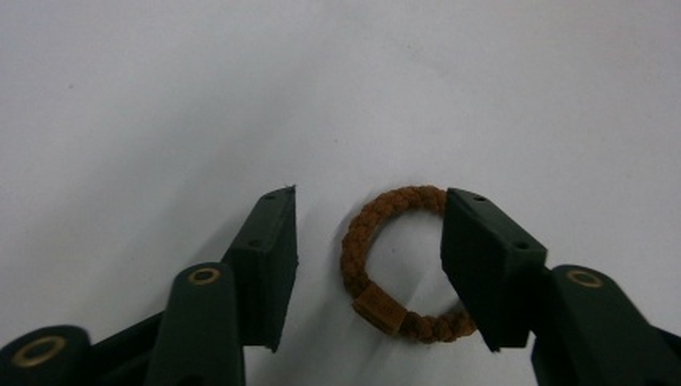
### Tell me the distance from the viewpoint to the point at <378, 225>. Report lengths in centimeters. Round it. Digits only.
12

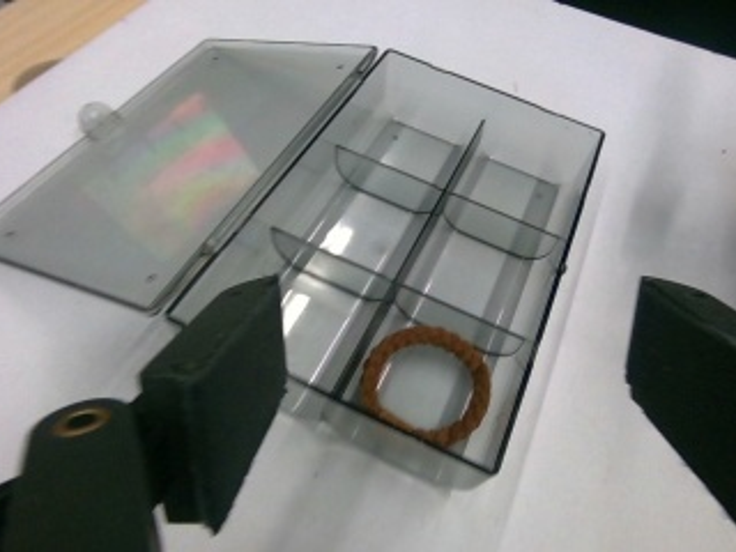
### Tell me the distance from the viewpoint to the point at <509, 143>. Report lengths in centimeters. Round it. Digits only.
27

